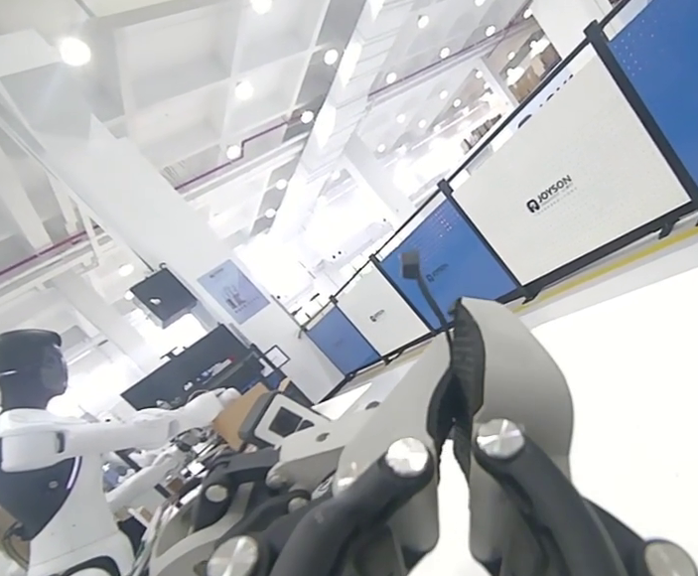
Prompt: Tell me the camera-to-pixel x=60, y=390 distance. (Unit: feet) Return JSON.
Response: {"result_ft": 4.6}

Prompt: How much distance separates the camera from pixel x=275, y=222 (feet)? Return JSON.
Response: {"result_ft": 20.5}

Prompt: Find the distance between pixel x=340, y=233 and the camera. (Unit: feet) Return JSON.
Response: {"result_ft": 20.5}

